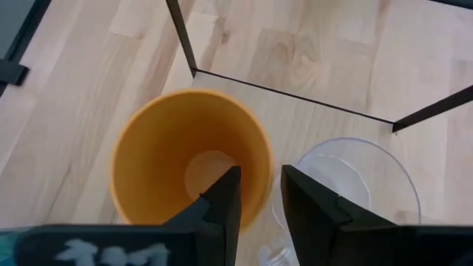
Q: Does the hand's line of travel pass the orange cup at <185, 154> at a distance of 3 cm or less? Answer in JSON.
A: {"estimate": false}
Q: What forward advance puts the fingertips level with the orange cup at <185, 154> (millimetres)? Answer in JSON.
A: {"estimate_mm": 46}
